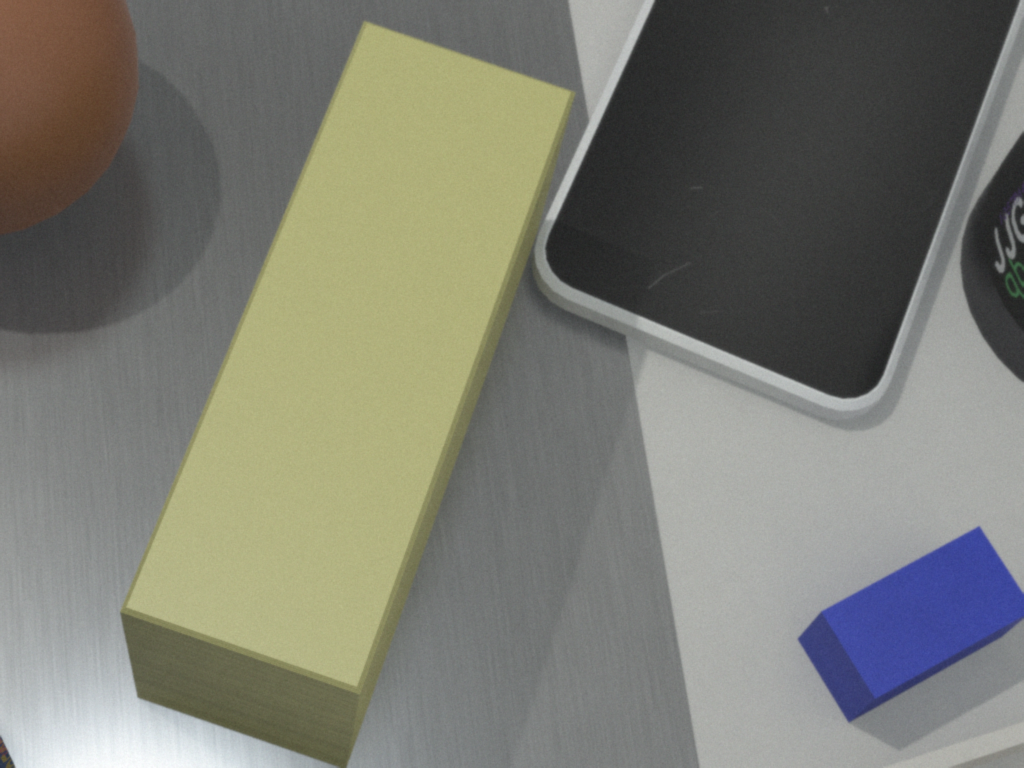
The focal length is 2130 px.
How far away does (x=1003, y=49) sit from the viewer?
18.34 inches

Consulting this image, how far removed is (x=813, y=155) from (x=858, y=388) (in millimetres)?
53

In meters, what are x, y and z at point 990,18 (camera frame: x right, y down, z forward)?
(0.105, -0.080, 0.468)

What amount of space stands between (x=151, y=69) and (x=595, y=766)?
0.173 m

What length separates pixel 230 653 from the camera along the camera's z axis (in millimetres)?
347

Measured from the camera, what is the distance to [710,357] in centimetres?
43.1

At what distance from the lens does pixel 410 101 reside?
386 millimetres

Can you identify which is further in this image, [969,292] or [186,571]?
[969,292]

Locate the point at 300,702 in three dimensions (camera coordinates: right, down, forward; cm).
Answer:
(-3.6, 5.4, 36.2)

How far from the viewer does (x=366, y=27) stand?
391 mm

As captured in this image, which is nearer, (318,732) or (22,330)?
(318,732)

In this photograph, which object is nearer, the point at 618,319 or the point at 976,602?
the point at 976,602

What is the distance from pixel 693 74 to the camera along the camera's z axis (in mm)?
454

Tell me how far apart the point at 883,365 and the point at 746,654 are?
0.066 metres

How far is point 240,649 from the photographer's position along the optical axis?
345 millimetres

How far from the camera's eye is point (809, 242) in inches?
17.41

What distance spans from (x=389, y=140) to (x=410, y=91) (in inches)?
0.43
